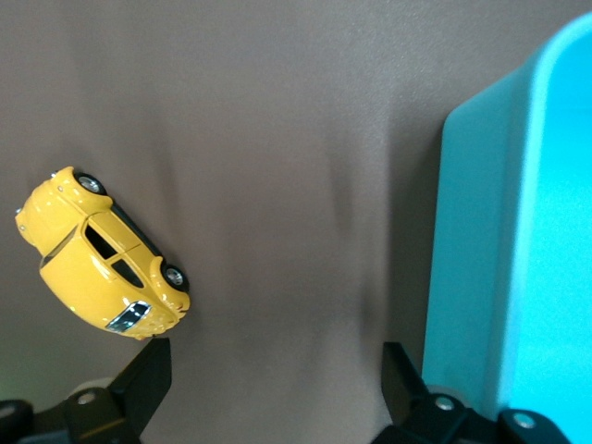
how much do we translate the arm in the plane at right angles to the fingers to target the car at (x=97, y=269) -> left: 8.9 centimeters; up: 3.9 centimeters
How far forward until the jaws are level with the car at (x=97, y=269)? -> approx. 1.5 centimeters
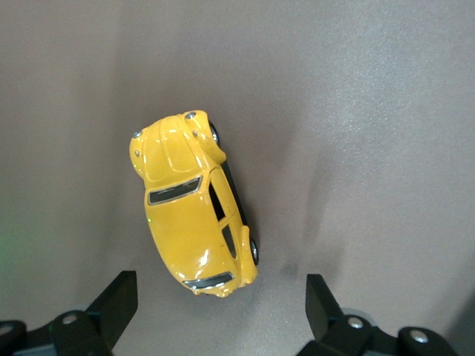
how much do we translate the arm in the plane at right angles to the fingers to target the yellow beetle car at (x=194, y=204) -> left: 1.1 centimeters; up: 5.4 centimeters
